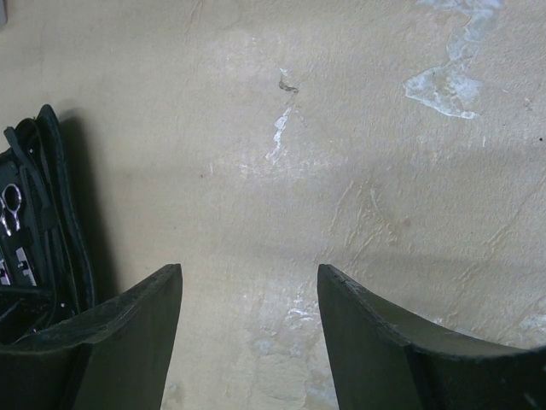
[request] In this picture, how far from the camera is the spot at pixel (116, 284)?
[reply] about 28.0 cm
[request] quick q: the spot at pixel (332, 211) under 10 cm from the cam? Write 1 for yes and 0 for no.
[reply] 0
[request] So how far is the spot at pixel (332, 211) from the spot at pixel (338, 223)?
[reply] about 0.7 cm
